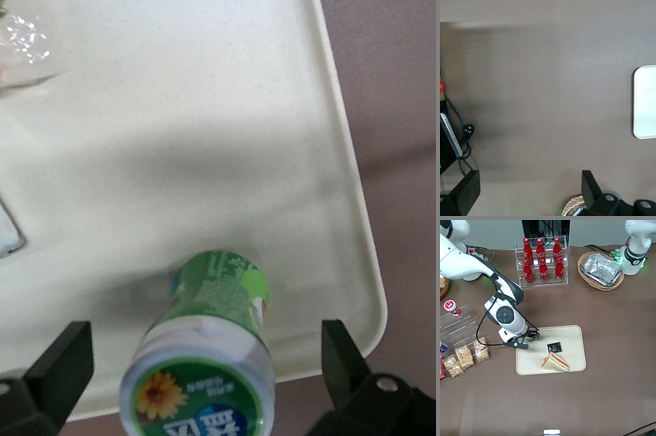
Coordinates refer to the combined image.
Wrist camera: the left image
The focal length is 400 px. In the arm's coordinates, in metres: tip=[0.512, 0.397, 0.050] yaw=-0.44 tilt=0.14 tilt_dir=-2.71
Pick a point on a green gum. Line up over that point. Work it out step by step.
Green gum: at (211, 339)
Going straight down, the gripper lands at: (210, 325)
Error right in the image ≈ 0.004 m
Error up in the image ≈ 0.008 m (measured in the arm's xy plane; from this camera angle, the point appears below the landing spot)
Image right, in the arm's axes = (cos(yaw), sin(yaw)) = (cos(-0.44), sin(-0.44)) = (0.905, -0.426)
Image up, in the arm's axes = (-sin(yaw), cos(yaw)) = (0.426, 0.905)
Move = error right * image right + error up * image up = 0.004 * (0.905, -0.426) + 0.008 * (0.426, 0.905) = (0.007, 0.006) m
Target = tip + move = (0.512, 0.397) + (0.007, 0.006) = (0.519, 0.403) m
Distance to move = sqrt(0.007^2 + 0.006^2) = 0.009 m
Lined up before the move (within 0.02 m)? 0.009 < 0.02, so yes
